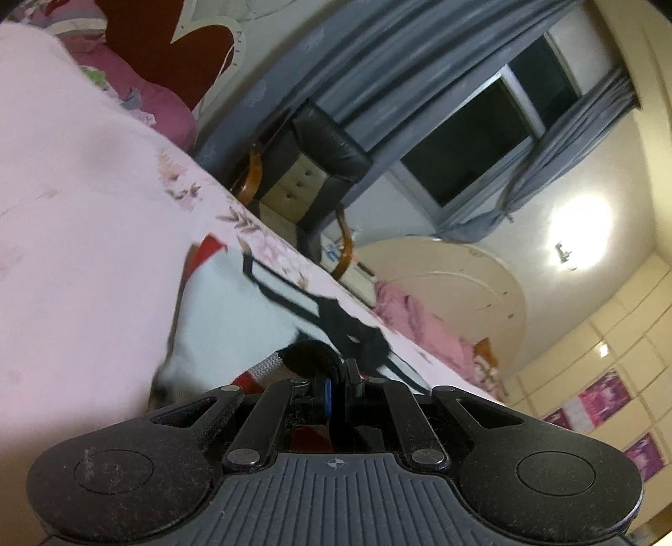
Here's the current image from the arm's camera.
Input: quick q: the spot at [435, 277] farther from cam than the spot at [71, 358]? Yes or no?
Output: Yes
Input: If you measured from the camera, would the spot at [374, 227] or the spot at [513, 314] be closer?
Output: The spot at [374, 227]
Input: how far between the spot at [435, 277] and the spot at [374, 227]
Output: 52 centimetres
